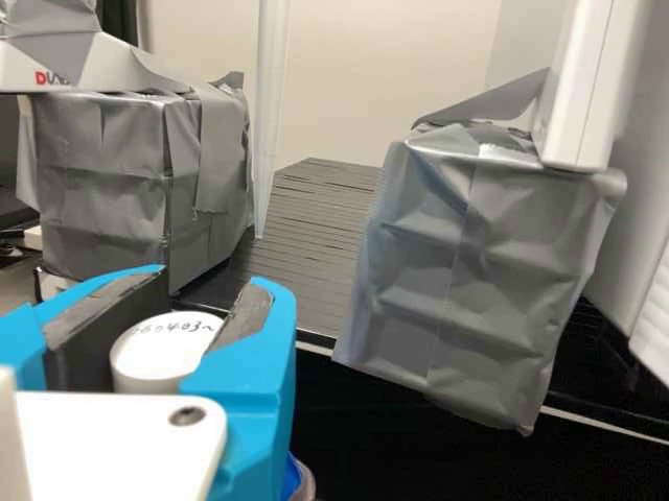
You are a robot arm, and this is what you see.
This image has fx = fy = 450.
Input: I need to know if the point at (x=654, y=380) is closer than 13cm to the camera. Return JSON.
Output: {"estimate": false}
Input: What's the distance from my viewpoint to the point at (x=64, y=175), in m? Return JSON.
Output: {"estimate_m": 0.261}
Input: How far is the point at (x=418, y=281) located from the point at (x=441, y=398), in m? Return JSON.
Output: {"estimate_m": 0.058}
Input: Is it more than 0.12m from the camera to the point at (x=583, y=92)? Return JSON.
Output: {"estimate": true}
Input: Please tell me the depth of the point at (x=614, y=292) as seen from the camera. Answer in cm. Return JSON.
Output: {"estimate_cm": 20.0}
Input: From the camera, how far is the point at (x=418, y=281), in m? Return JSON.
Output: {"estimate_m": 0.192}
